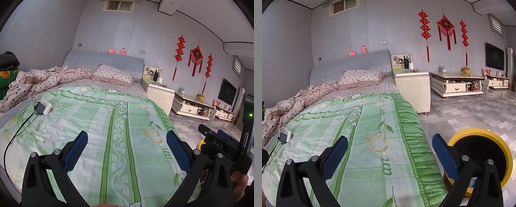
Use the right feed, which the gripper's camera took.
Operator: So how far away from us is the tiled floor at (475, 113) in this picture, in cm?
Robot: About 126.6 cm from the camera.
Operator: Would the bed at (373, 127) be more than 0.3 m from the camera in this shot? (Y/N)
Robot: Y
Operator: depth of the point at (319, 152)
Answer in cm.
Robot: Somewhere near 35.0 cm.
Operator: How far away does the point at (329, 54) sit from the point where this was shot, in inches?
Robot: Looks like 84.4 in.
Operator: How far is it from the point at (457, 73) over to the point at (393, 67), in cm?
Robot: They're about 159.9 cm apart.
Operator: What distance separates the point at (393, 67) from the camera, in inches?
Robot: It's about 81.1 in away.
